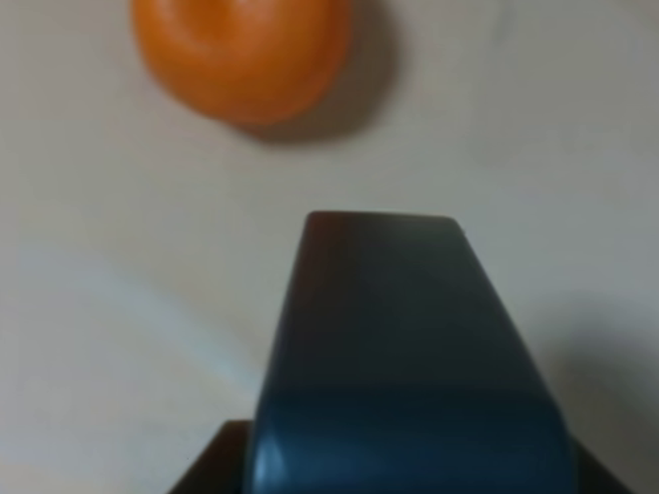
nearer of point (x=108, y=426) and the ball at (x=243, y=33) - The ball at (x=243, y=33)
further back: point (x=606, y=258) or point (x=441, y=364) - Point (x=606, y=258)
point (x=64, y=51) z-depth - 317 mm
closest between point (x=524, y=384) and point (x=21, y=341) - Point (x=524, y=384)
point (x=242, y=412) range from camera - 304 mm
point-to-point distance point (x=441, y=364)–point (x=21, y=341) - 255 mm
